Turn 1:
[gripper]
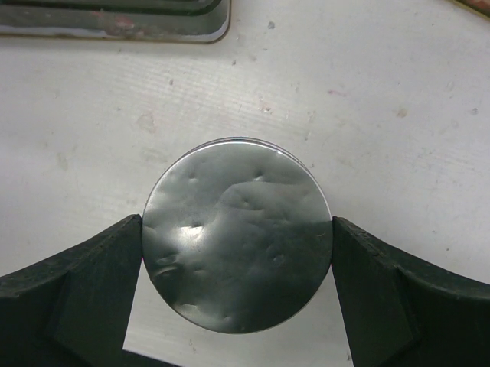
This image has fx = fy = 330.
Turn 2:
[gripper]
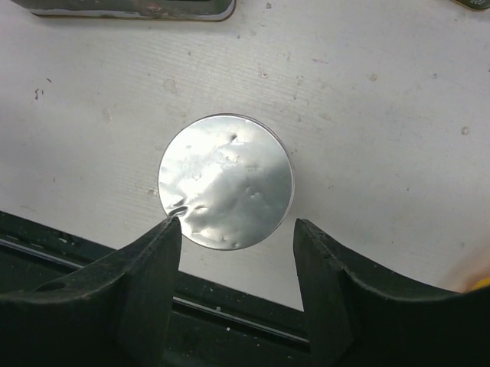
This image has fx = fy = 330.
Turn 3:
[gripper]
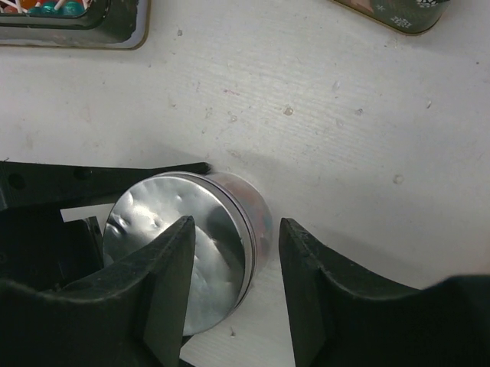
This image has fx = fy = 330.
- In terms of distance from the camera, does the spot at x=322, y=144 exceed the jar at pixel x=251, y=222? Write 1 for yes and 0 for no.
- 1
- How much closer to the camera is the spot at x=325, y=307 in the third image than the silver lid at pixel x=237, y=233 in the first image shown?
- 63 millimetres
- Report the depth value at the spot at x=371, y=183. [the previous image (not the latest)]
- 256 millimetres
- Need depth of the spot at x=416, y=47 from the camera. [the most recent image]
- 192 millimetres
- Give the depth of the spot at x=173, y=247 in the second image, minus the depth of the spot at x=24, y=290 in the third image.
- 92 millimetres
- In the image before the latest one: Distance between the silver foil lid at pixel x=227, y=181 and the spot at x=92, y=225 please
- 152 millimetres
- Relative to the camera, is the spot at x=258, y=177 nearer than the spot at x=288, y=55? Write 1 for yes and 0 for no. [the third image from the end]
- 1
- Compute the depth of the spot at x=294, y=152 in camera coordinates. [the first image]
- 202 millimetres
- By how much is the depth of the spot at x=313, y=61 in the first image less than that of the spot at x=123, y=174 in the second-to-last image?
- 75 millimetres
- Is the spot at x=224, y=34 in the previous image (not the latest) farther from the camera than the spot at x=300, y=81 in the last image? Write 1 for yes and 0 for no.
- 1
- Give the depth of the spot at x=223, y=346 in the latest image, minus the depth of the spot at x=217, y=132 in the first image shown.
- 30 millimetres
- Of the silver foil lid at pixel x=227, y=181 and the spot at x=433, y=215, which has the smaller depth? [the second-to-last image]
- the silver foil lid at pixel x=227, y=181
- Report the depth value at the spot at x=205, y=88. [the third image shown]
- 226 millimetres
